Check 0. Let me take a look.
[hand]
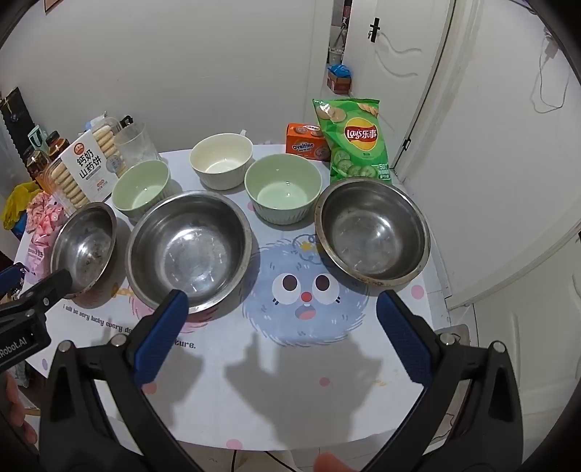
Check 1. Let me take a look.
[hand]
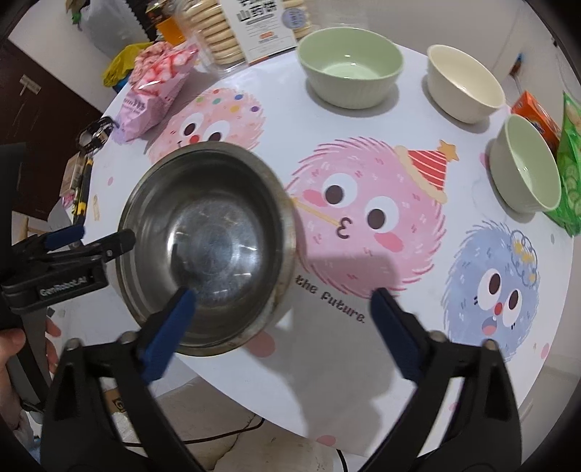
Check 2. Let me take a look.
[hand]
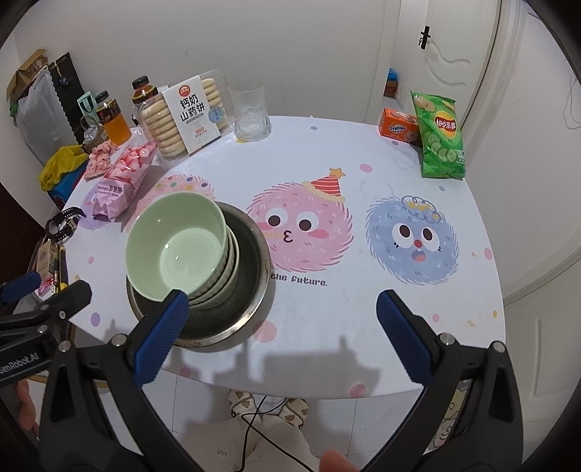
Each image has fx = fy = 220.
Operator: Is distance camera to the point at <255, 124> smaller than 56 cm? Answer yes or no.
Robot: Yes.
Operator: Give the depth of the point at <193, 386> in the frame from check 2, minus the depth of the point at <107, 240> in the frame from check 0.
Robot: 40.5 cm.
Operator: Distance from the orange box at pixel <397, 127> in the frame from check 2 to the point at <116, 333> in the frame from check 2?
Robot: Roughly 64.7 cm.
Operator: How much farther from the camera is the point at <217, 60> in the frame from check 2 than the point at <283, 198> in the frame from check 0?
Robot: 41.5 cm.
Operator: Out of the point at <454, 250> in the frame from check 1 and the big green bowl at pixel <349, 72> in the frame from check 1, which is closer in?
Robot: The point at <454, 250> in the frame from check 1.
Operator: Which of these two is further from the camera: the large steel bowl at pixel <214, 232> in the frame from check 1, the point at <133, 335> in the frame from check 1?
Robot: The large steel bowl at pixel <214, 232> in the frame from check 1.
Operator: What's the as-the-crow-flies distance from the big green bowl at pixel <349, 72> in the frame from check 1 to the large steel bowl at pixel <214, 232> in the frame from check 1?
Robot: Roughly 26.0 cm.
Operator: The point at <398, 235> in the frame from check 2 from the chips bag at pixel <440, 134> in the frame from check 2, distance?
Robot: Roughly 23.5 cm.
